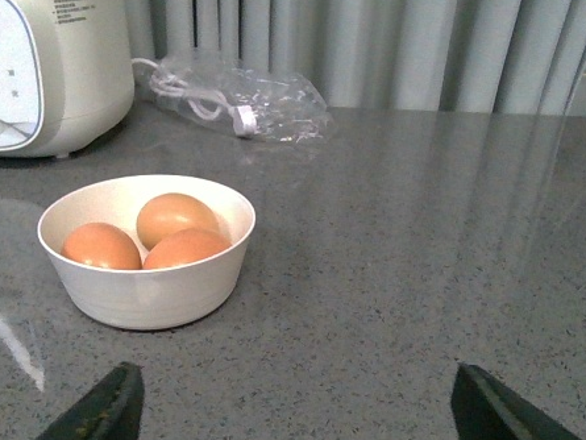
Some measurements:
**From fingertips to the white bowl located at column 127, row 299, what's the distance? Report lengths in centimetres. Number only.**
17.0

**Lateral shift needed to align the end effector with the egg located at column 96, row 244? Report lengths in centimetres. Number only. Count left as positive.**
8.7

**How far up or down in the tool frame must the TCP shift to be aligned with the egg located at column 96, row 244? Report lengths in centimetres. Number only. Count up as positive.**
-6.2

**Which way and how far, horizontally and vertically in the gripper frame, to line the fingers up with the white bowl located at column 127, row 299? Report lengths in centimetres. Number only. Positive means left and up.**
(6.7, -7.6)

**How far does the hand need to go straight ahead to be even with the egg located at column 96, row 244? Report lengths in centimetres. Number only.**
16.9

